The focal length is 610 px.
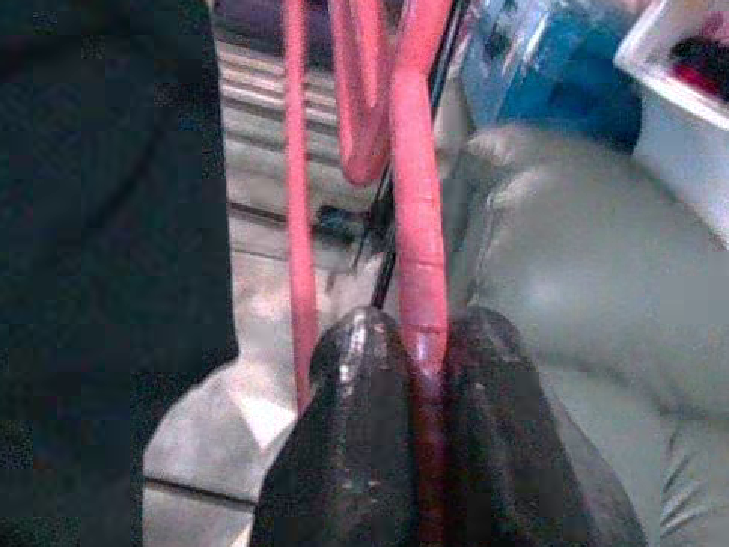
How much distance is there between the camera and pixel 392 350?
0.079 meters

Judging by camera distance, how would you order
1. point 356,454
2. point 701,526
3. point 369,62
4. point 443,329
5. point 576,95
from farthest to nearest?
point 576,95
point 701,526
point 369,62
point 443,329
point 356,454

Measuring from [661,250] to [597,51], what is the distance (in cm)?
35.2

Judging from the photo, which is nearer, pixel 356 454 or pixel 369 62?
pixel 356 454

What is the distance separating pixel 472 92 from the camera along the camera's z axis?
102.1 cm

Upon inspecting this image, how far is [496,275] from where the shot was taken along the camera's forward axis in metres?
0.580

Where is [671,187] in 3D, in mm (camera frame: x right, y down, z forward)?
(368, -103, 723)

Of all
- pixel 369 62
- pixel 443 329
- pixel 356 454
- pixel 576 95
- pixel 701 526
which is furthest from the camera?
pixel 576 95

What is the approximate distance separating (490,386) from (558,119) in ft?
2.829

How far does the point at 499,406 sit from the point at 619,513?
0.64 inches

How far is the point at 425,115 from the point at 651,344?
547mm

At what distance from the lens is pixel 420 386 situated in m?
0.082

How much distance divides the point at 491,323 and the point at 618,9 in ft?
3.125

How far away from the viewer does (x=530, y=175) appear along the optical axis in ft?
2.205

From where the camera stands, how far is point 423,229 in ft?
0.301

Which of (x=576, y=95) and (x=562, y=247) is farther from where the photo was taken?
(x=576, y=95)

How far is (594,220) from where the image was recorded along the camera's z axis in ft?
1.989

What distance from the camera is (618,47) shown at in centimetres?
80.7

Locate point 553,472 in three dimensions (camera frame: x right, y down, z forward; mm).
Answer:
(19, 20, 61)

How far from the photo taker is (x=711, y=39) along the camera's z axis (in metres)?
0.709

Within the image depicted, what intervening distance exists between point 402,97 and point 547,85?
816mm

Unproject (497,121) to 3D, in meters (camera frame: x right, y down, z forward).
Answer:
(0.195, -0.223, 0.892)
